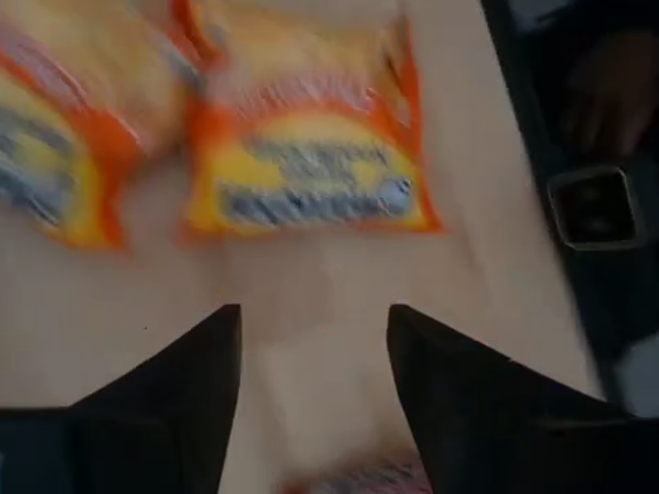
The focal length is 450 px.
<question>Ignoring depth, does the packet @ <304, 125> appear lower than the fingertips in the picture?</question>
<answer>no</answer>
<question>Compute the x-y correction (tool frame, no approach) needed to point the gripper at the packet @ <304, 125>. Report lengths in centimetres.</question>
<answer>0.1 centimetres to the left, then 4.1 centimetres up</answer>
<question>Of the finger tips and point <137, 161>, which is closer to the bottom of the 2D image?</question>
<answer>the finger tips</answer>
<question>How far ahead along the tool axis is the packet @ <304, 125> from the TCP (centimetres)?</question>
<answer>about 10.1 centimetres</answer>
